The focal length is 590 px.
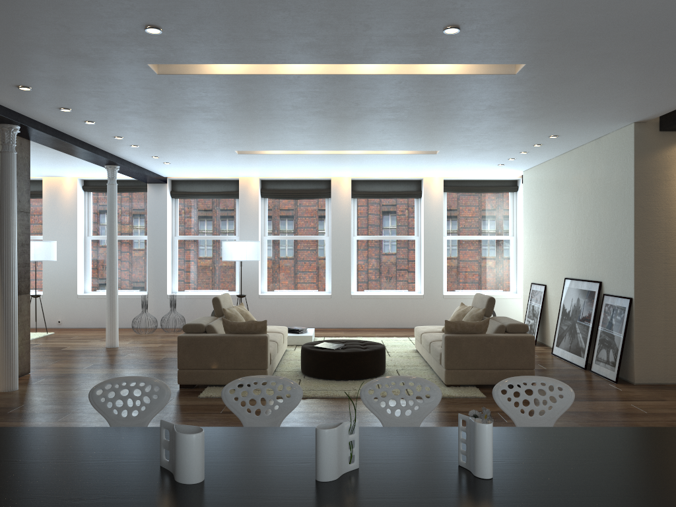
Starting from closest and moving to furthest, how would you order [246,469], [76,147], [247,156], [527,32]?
[246,469]
[527,32]
[76,147]
[247,156]

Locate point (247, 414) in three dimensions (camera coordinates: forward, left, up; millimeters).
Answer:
(3082, 478, -846)

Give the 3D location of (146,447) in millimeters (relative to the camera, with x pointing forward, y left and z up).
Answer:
(2311, 755, -765)

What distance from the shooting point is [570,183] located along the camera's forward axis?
851 centimetres

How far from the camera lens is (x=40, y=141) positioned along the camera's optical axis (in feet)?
24.0

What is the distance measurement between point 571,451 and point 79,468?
1.83m

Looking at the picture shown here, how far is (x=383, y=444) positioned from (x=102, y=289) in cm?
1090

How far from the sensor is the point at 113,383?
3.11 meters

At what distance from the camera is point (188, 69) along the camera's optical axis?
16.1 ft

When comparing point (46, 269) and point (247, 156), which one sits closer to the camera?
point (247, 156)

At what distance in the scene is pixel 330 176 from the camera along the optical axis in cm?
1142

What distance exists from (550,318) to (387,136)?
4.16 m

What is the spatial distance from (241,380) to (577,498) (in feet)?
5.99

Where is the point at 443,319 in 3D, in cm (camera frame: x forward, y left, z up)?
(1168, -210, -132)

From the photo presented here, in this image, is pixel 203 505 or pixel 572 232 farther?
pixel 572 232

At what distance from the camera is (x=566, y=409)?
307 centimetres

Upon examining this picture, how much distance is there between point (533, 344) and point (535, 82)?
9.38 feet

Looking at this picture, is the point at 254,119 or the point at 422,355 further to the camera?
the point at 422,355

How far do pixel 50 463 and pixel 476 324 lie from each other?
5119mm

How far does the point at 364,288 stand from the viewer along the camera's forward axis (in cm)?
1202

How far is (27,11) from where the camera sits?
3630 millimetres

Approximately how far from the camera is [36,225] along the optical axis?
475 inches

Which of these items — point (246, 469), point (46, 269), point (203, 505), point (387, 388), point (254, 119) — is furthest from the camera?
point (46, 269)
